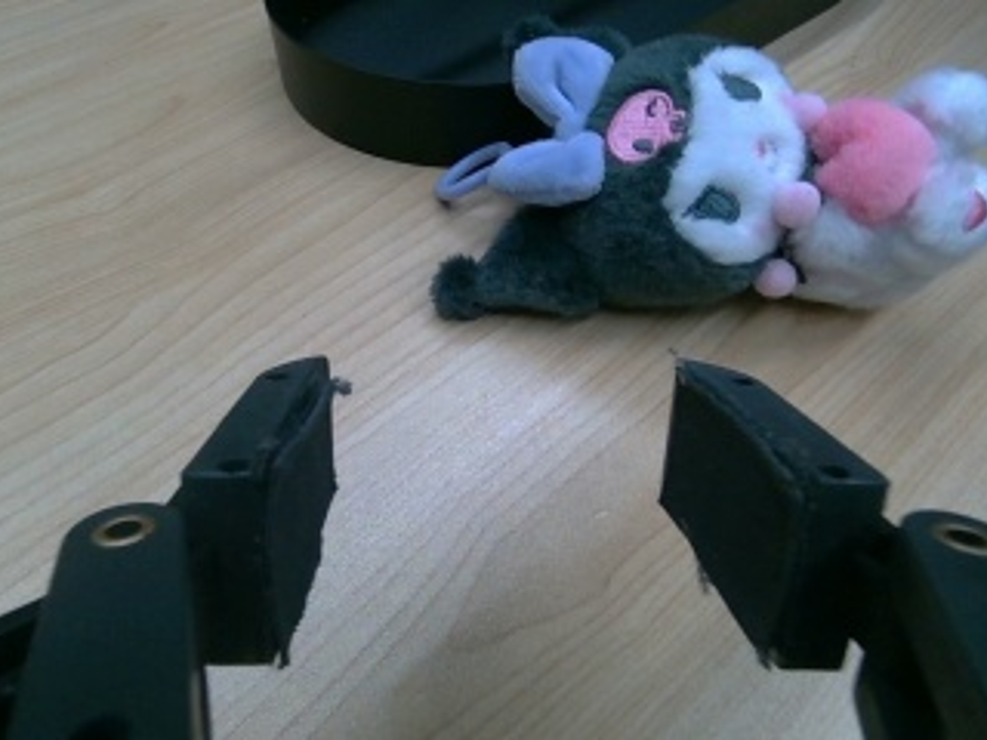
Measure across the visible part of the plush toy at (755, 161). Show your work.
Real size ≈ 13.3 cm
Opposite edges: (451, 170), (960, 156)
Size in pixels = √((960 − 451)² + (170 − 156)²) = 509 px
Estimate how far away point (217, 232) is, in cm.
21.2
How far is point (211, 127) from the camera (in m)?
0.246
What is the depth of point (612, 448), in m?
0.162
